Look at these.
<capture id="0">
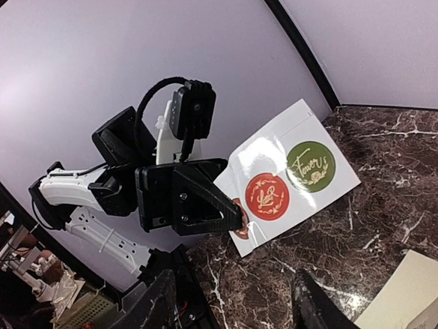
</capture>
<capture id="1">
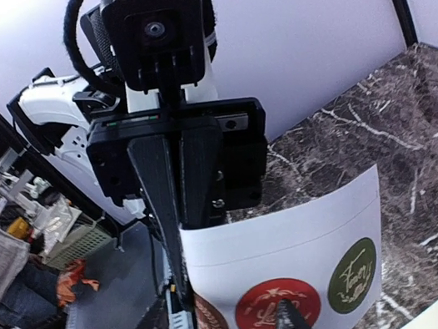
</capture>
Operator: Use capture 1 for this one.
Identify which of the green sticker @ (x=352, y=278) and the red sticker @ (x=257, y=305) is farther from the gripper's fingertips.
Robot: green sticker
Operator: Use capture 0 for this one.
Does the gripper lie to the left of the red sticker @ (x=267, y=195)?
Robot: Yes.
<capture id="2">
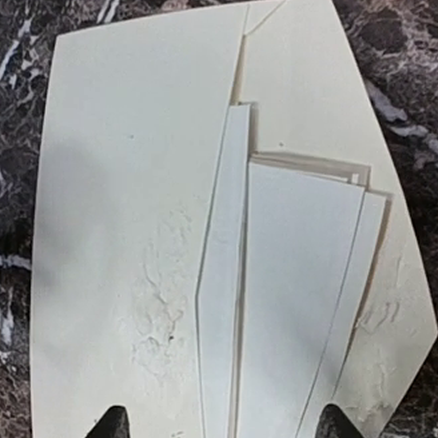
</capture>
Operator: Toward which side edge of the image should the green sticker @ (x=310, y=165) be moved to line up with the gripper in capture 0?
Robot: left
